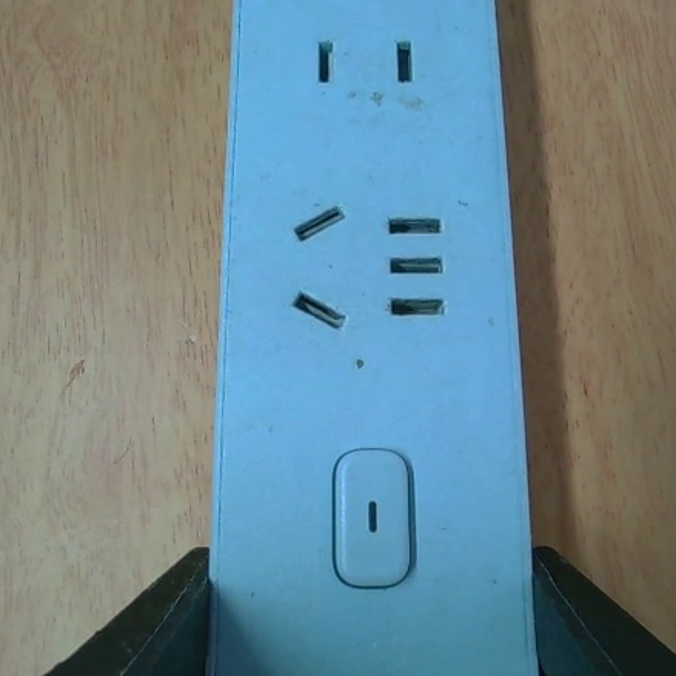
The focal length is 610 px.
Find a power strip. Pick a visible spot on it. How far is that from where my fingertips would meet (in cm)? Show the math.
Where the fingertips would meet: pixel (370, 579), depth ~ 9.5 cm
Power strip: pixel (373, 550), depth ~ 8.0 cm
Forward = object depth - fingertip depth = 8.0 - 9.5 = -1.5 cm
Right of the fingertips ~ 0.0 cm
Down from the fingertips ~ -0.9 cm
Straight-line distance = sqrt(forward**2 + right**2 + down**2) = sqrt((-1.5)**2 + 0.0**2 + (-0.9)**2) = 1.7 cm
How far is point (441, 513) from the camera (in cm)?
8.2
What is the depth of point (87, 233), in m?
0.12
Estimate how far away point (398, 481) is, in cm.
8.3
